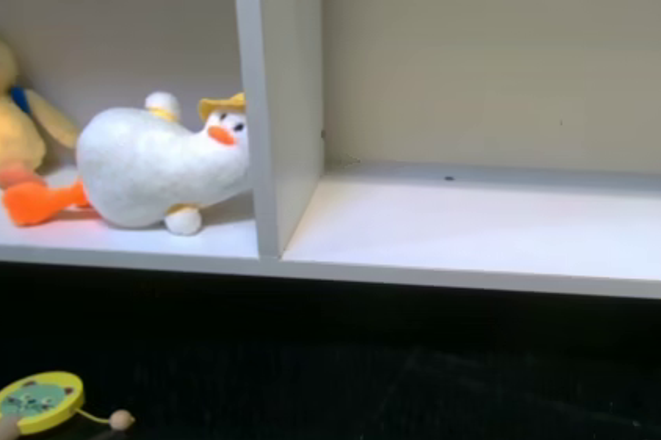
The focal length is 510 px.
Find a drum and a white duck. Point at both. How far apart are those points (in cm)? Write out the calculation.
Drum: at (16, 415), depth ≈ 29.5 cm
White duck: at (165, 165), depth ≈ 31.2 cm
Gap across the image ≈ 16.9 cm
Depth gap = 31.2 − 29.5 = 1.7 cm
Straight-line distance = √(gap across the image² + depth gap²) = √(16.9² + 1.7²) = 17.0 cm
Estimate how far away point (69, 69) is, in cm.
41.8
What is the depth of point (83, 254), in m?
0.321
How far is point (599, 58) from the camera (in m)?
0.421
